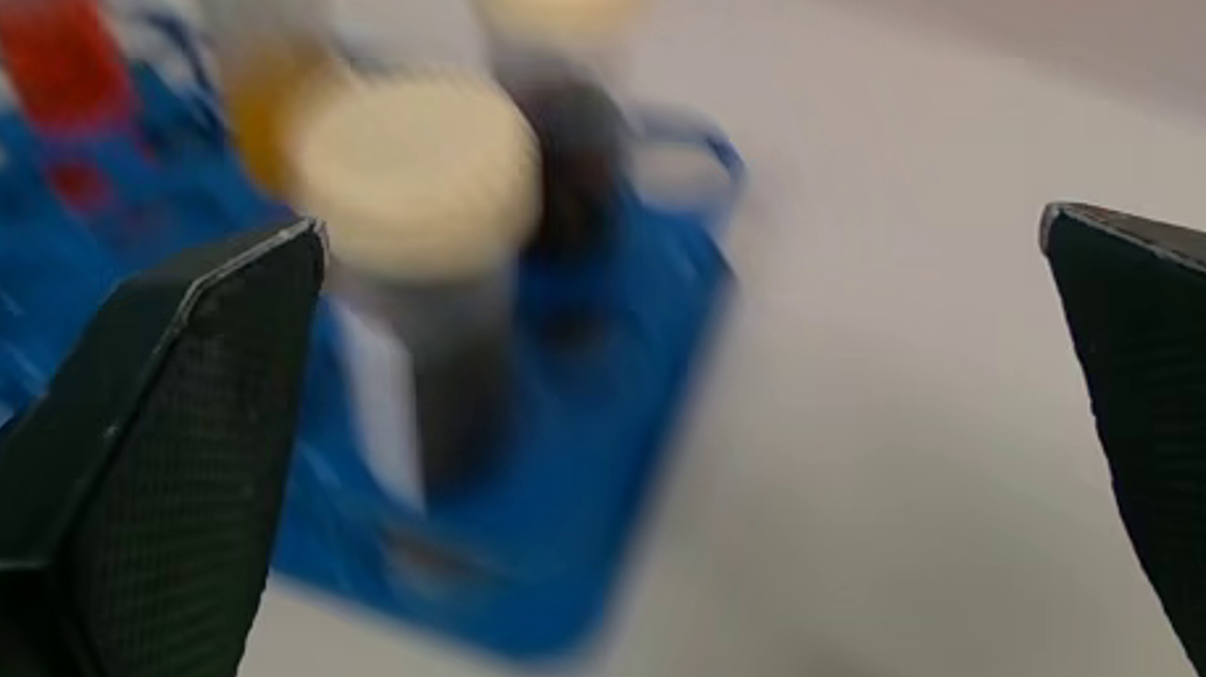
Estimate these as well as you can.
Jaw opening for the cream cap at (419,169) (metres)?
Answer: About 0.035 metres across.
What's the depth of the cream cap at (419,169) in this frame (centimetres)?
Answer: It's about 14.5 centimetres away.
